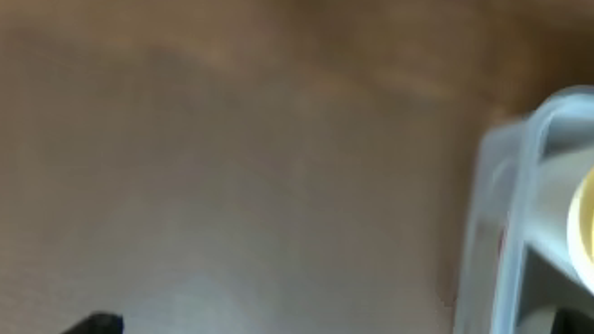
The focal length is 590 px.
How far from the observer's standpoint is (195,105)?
1.086ft

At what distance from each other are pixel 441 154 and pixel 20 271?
0.796ft

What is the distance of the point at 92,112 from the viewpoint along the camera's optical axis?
329 millimetres

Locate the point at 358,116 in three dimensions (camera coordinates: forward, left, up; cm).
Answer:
(33.4, -3.5, 2.9)

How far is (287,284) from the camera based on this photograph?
335 millimetres

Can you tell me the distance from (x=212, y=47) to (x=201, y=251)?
0.375 ft

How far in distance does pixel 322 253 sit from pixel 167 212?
3.53 inches

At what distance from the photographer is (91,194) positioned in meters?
0.331

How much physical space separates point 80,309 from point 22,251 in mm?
45

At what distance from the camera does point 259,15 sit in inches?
13.03

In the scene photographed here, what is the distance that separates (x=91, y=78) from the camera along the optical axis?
329 mm

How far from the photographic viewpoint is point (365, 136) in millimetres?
334

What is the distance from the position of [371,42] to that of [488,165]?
95 millimetres

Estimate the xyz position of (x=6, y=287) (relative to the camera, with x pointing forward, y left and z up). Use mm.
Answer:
(330, 158, -66)

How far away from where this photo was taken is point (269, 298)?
1.099 feet

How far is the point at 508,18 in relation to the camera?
0.335 meters

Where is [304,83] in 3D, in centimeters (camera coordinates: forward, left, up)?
(33.3, -0.4, 4.7)
